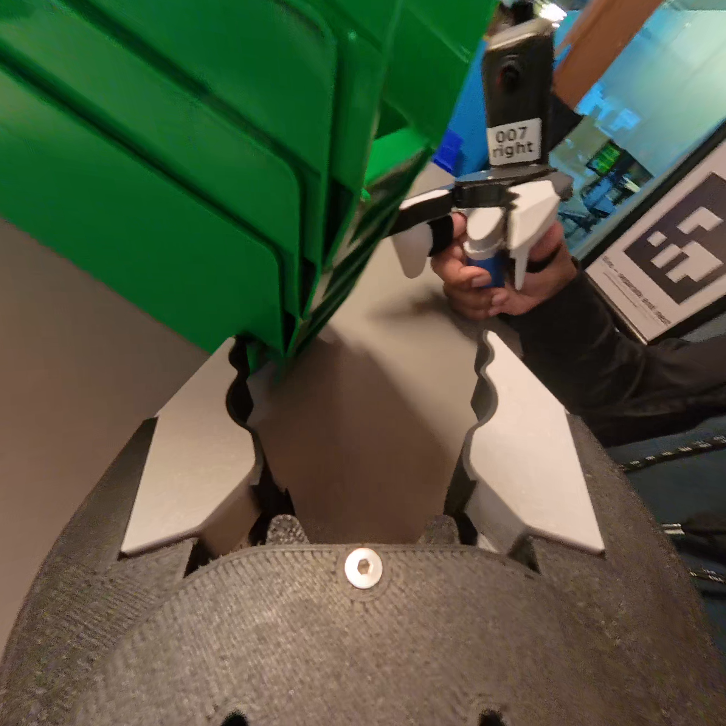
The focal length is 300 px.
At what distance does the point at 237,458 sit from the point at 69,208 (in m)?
0.143

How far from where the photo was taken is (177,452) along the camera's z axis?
7.5cm

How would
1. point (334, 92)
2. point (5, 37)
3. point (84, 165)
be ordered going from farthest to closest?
point (84, 165), point (5, 37), point (334, 92)

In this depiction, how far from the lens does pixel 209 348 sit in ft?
0.552

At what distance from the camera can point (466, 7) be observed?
11.1 cm

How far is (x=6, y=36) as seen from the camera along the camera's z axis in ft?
0.272

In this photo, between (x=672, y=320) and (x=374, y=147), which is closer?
(x=374, y=147)

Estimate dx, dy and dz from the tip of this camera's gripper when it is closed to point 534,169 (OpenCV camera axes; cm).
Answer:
(13.0, -13.1, 7.9)

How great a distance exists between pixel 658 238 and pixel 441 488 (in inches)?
26.53

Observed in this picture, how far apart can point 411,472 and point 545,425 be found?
0.123 m

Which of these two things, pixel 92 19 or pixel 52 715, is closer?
pixel 52 715

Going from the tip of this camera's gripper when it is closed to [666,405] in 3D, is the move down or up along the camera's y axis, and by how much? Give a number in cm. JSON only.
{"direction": "down", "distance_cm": 5.9}

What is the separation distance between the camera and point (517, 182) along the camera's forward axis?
223 mm

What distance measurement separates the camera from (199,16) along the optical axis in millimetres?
61

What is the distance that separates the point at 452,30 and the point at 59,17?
0.123 m

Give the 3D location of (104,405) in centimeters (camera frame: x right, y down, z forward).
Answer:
(-12.1, 2.0, 14.2)

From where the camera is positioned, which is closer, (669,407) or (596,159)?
(669,407)

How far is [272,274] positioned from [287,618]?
0.093m

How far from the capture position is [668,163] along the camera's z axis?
8.617 feet

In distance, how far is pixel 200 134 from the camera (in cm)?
7.9

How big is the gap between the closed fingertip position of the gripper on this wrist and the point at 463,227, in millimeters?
176

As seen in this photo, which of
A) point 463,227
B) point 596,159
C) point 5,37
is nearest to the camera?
point 5,37

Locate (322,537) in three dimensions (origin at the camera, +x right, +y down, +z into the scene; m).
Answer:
(-0.020, 0.087, 0.152)

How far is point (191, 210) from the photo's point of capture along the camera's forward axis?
0.335ft

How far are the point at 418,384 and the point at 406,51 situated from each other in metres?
0.182

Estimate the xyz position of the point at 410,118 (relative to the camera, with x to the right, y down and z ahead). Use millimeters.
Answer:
(21, -107, 133)

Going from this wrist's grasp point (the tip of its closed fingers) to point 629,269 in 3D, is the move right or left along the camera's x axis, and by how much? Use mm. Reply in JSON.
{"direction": "right", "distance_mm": 517}
